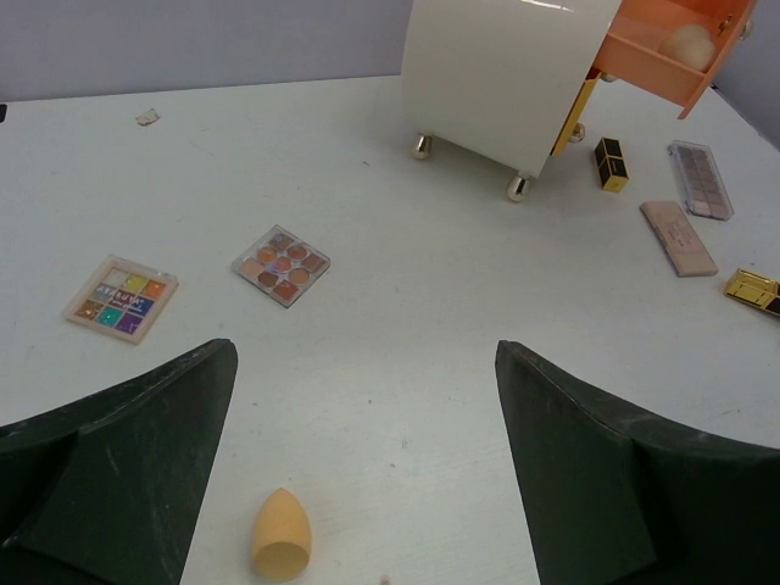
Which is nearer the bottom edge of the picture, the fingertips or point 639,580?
point 639,580

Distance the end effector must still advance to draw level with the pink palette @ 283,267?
23 centimeters

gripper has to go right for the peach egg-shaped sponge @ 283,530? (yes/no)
no

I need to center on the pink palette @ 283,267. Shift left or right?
left

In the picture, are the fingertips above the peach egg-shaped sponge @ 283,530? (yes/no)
yes

